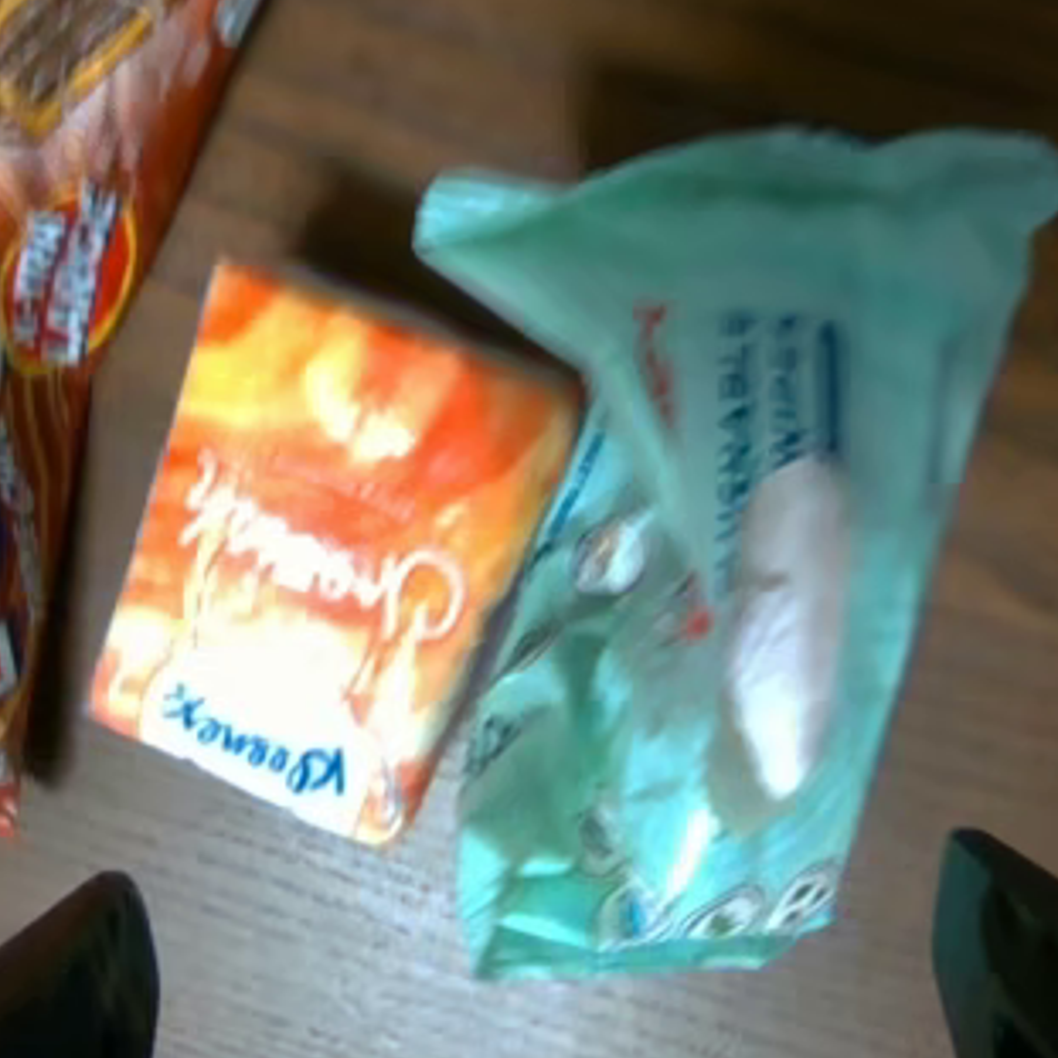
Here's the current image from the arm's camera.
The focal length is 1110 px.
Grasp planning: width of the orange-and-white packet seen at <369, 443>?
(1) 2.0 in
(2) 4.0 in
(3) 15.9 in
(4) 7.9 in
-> (1) 2.0 in
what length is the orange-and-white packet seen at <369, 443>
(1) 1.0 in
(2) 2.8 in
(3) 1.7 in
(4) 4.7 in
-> (2) 2.8 in
